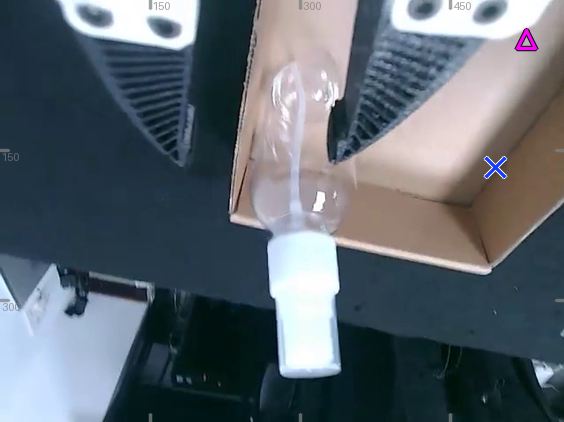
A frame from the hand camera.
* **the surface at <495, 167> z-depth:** 23 cm
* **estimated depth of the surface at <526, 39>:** 19 cm
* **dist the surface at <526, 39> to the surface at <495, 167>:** 7 cm
